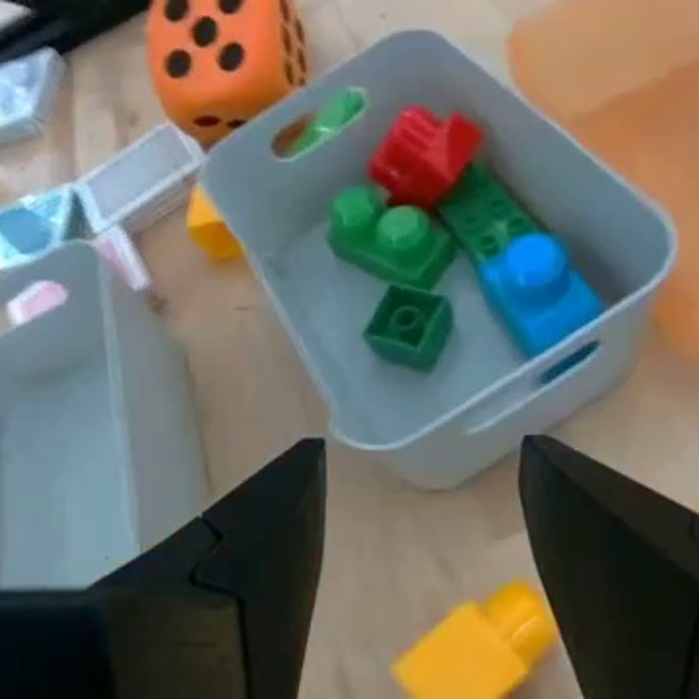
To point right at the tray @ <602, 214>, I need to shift 3.3 inches to the right and 0.8 inches up.
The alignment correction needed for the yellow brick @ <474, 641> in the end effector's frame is 1.1 inches to the right and 4.4 inches down.
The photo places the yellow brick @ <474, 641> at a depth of 8.5 inches.
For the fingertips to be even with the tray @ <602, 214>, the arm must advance 6.0 inches.
